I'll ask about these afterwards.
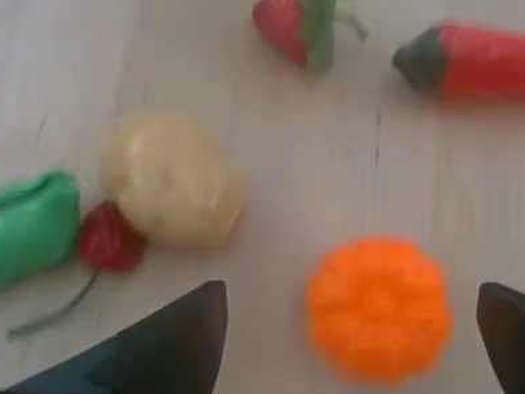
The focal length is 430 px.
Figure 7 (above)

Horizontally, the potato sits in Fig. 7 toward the left.
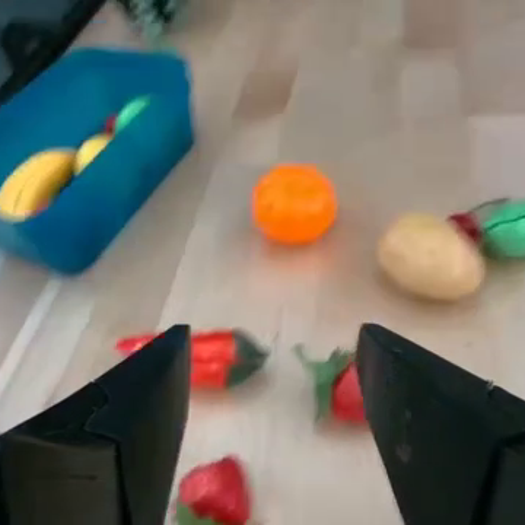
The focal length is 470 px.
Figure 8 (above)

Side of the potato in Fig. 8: right.
